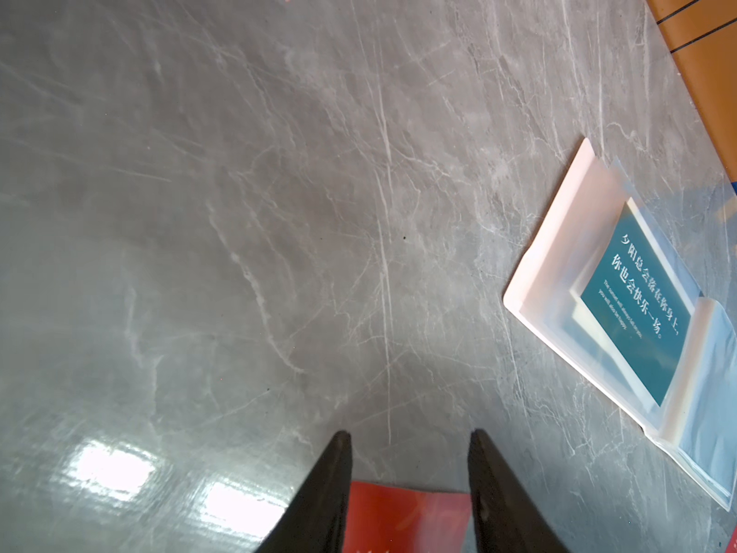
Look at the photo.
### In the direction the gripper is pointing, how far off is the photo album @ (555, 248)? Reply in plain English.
Approx. 0.152 metres.

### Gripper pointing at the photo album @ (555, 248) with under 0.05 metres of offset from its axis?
nope

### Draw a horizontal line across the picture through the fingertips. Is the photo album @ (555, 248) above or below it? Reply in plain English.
In the picture, the photo album @ (555, 248) is above the fingertips.

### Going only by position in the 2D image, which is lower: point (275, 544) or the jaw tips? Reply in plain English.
In the 2D image, point (275, 544) appears lower than the jaw tips.

